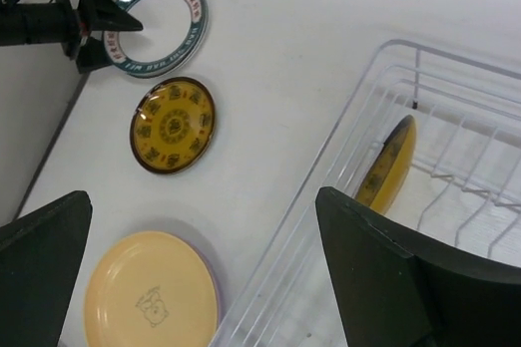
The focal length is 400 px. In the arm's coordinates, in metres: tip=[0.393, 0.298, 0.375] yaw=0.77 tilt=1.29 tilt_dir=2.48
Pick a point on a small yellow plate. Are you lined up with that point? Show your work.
Small yellow plate: pixel (151, 309)
Where the gripper would land if lowered straight down: (349, 266)
Offset right in the picture ≈ -0.258 m
Offset up in the picture ≈ -0.042 m
Picture right, in the arm's axes = (cos(yaw), sin(yaw)) = (cos(0.77), sin(0.77)) = (0.718, 0.696)
Picture up, in the arm's axes = (-sin(yaw), cos(yaw)) = (-0.696, 0.718)
Move = offset right * picture right + offset up * picture up = -0.258 * (0.718, 0.696) + (-0.042) * (-0.696, 0.718) = (-0.156, -0.210) m
Target = tip + move = (0.393, 0.298) + (-0.156, -0.210) = (0.237, 0.088) m
Length of the move = sqrt((-0.156)^2 + (-0.210)^2) = 0.262 m
Lined up (within 0.02 m)? 0.262 >= 0.02, so no
